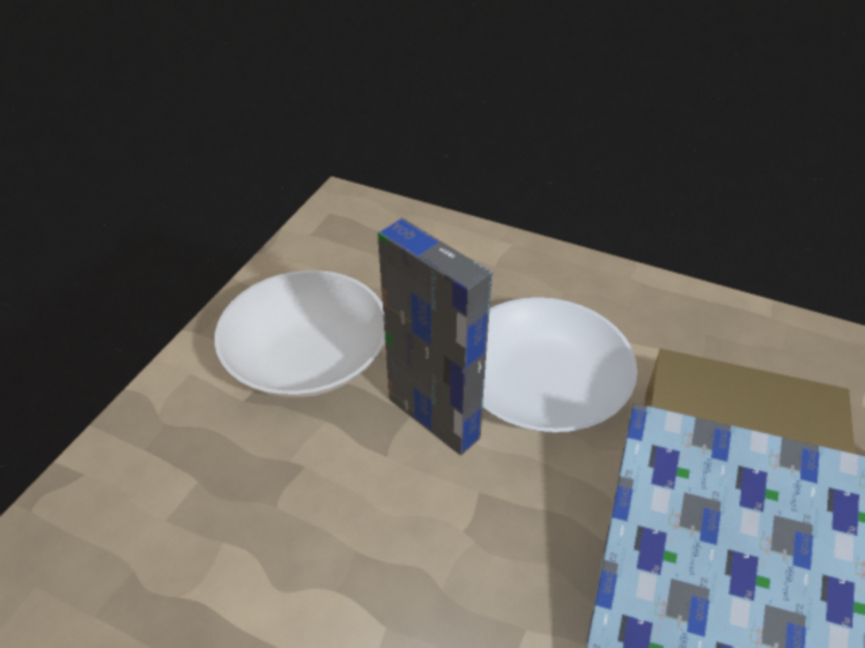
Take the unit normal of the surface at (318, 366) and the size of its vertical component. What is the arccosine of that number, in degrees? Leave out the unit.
0
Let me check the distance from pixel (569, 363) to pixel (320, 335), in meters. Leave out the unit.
0.208
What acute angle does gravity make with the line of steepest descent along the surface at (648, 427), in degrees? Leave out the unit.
72
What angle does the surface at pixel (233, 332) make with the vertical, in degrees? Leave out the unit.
36
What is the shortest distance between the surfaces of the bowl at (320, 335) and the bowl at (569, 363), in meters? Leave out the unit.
0.057
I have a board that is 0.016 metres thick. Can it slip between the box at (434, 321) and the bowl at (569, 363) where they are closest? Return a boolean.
false
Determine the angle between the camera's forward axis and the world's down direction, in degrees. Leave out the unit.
44
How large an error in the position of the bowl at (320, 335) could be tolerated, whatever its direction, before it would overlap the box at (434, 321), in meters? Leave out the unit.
0.016
